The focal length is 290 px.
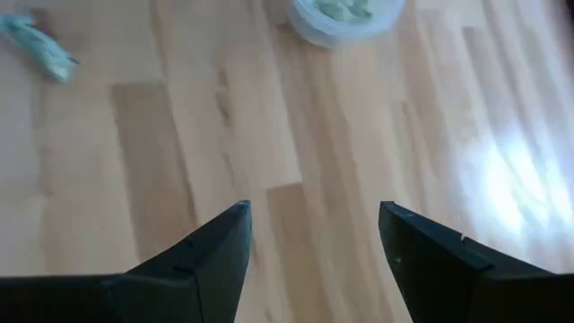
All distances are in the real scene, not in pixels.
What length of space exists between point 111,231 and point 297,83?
7.30 inches

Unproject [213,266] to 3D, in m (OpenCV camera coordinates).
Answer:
(-0.018, 0.024, 0.068)

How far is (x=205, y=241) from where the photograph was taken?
0.074 m

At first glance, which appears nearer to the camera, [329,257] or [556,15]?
[329,257]

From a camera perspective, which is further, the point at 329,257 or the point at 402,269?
the point at 329,257

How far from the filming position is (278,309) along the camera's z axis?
0.736ft

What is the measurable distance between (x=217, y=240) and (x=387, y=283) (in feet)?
0.732

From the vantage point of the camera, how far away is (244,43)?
9.86 inches

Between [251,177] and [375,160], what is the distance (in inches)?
4.53

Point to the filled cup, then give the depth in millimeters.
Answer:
(346,16), 230 millimeters

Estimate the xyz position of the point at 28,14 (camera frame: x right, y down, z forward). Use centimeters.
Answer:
(-18.9, -10.7, 21.0)

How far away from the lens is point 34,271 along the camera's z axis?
0.614 ft

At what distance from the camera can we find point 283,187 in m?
0.240

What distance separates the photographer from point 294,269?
23.2 cm

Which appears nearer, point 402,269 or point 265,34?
point 402,269

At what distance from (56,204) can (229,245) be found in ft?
0.605

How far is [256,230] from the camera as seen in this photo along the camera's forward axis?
0.229 metres

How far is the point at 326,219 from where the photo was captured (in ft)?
0.807

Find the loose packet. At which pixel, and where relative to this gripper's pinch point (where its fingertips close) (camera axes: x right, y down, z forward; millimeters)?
[37, 40], offset (-187, -104, 93)
